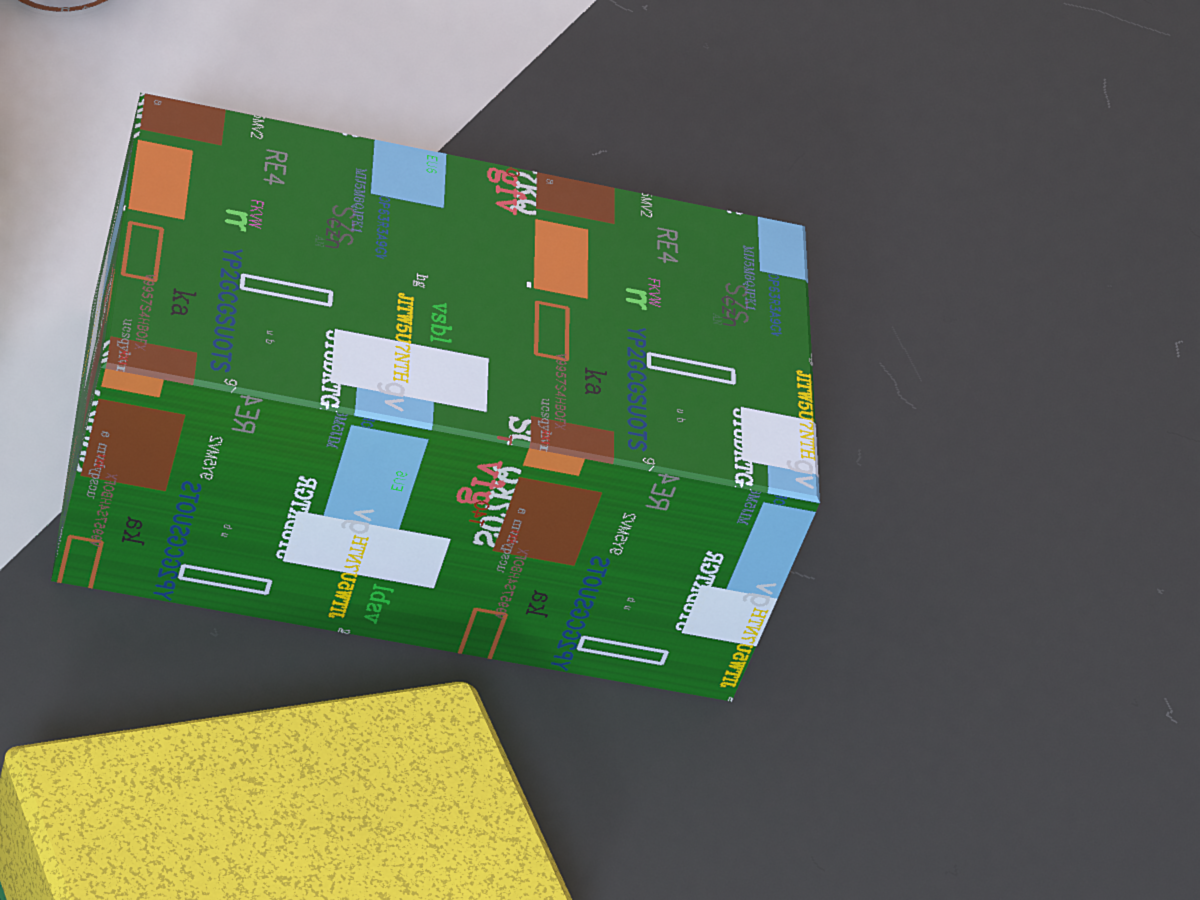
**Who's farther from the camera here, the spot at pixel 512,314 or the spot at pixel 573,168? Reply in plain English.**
The spot at pixel 573,168, I'd say.

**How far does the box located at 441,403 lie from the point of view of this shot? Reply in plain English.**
I'd say 66 centimetres.

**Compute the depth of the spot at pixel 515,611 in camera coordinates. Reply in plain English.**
Roughly 69 centimetres.

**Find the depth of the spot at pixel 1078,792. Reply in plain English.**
72 centimetres.

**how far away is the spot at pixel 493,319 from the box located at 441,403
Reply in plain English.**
Around 3 centimetres, point to point.

